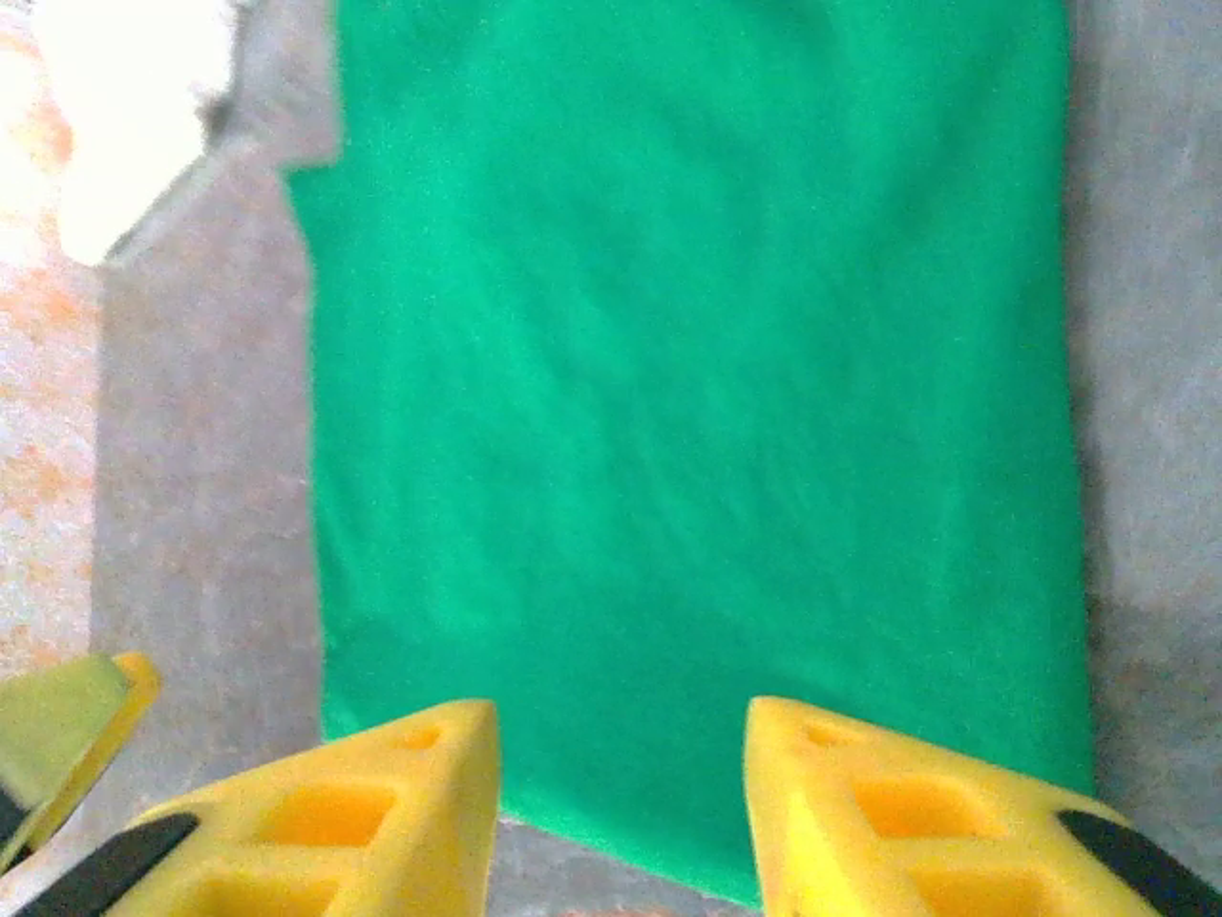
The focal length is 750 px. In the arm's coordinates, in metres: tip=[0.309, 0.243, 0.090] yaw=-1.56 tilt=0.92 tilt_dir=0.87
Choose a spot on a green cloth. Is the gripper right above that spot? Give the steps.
Green cloth: pixel (694, 392)
Going straight down, the gripper lands at: (870, 662)
Gap right in the image ≈ -0.039 m
Gap up in the image ≈ 0.055 m
Image right, in the arm's axes = (cos(yaw), sin(yaw)) = (cos(-1.56), sin(-1.56)) = (0.011, -1.000)
Image up, in the arm's axes = (-sin(yaw), cos(yaw)) = (1.000, 0.011)
Move = gap right * image right + gap up * image up = -0.039 * (0.011, -1.000) + 0.055 * (1.000, 0.011) = (0.055, 0.040) m
Target = tip + move = (0.309, 0.243) + (0.055, 0.040) = (0.364, 0.283) m
Distance to move = sqrt(0.055^2 + 0.040^2) = 0.068 m
Lined up (within 0.02 m)? 0.068 >= 0.02, so no
